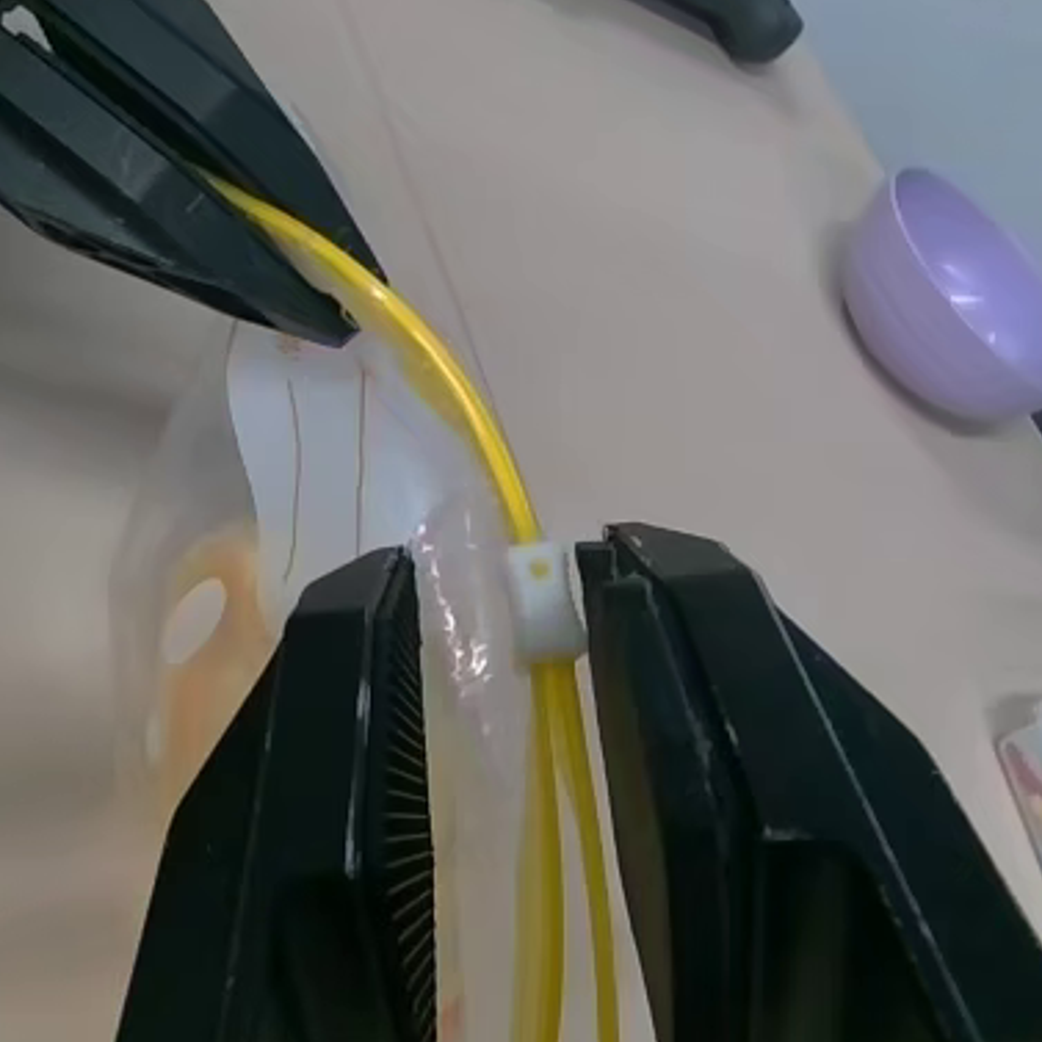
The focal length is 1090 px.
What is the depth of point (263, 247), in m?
0.137
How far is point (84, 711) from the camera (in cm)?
21.5
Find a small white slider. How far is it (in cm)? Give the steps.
Location: (551, 603)
Edge pixels: (540, 543), (554, 661)
Span in the image = √((554 - 540)² + (661 - 543)²) = 119 px
Physical span ≈ 1.1 cm
Distance from the camera = focal length × physical span / span in the image = 1090 × 1.1 / 119 = 10.1 cm
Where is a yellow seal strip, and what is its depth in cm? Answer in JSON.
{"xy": [471, 407], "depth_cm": 11.9}
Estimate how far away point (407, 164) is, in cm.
37.8
